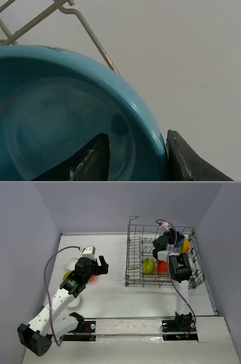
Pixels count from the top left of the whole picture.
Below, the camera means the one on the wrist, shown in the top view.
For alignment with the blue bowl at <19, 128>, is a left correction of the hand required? yes
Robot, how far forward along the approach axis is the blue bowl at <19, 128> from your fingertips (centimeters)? 1.4 cm
